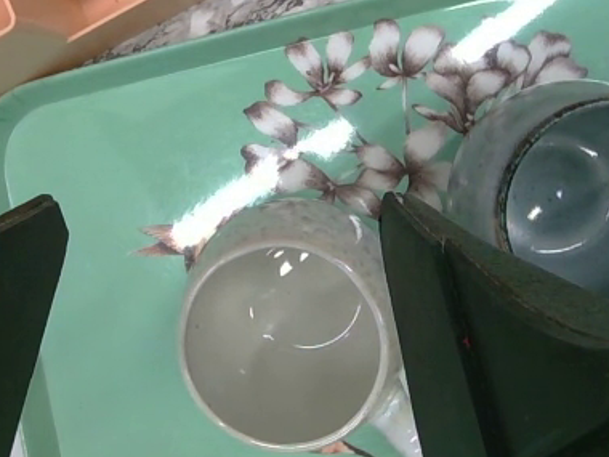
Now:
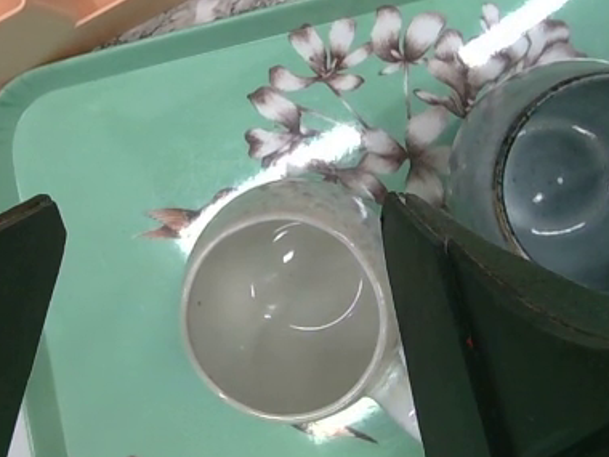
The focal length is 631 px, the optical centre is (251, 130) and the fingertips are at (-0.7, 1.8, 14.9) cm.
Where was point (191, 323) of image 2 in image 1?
[189, 347]
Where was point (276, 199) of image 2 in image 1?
[274, 224]
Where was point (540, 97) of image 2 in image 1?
[545, 122]
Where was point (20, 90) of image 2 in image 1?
[11, 105]
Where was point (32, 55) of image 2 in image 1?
[23, 70]
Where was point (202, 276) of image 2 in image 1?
[200, 300]
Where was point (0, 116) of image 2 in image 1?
out of view
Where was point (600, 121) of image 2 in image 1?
[602, 139]
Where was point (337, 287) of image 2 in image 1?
[335, 307]
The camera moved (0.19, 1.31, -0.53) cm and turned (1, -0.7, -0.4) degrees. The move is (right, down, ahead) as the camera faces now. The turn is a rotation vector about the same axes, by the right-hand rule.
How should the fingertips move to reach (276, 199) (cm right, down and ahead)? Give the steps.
In image 1: (274, 224)
Lens distortion: small
Corrected for the turn = (274, 224) rotated by (-1, 0.7, 0.4) degrees = (281, 236)
Parallax in y = 236 − 199 = 37 px
Pixels from centre = 236 − 130 = 106 px
Depth = (focal length × move down − pixels from centre × move ahead) / parallax = (631 × 1.31 − 106 × (-0.53)) / 37 = (826.61 − (-56.18)) / 37 = 882.79 / 37 = 23.9 cm
Right of the camera = (x − centre x) × depth / focal length = (276 − 251) × 23.9 / 631 = 0.9 cm
Down from the camera = (y − centre y) × depth / focal length = (199 − 130) × 23.9 / 631 = 2.6 cm
From the fingertips = (right, down, depth) − fingertips = (0.9, 2.6, 23.9) − (-0.7, 1.8, 14.9) = (1.6, 0.8, 9.0) cm
Between the fingers? no
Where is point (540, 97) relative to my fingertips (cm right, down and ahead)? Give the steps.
In image 1: (545, 122)
Lens distortion: small
Corrected for the turn = (545, 122) rotated by (-1, 0.7, 0.4) degrees = (554, 135)
Parallax in y = 135 − 97 = 38 px
Pixels from centre = 135 − 130 = 5 px
Depth = (focal length × move down − pixels from centre × move ahead) / parallax = (631 × 1.31 − 5 × (-0.53)) / 38 = (826.61 − (-2.65)) / 38 = 829.26 / 38 = 21.8 cm
Right of the camera = (x − centre x) × depth / focal length = (540 − 251) × 21.8 / 631 = 10.0 cm
Down from the camera = (y − centre y) × depth / focal length = (97 − 130) × 21.8 / 631 = -1.1 cm
From the fingertips = (right, down, depth) − fingertips = (10.0, -1.1, 21.8) − (-0.7, 1.8, 14.9) = (10.7, -2.9, 6.9) cm
Between the fingers? no
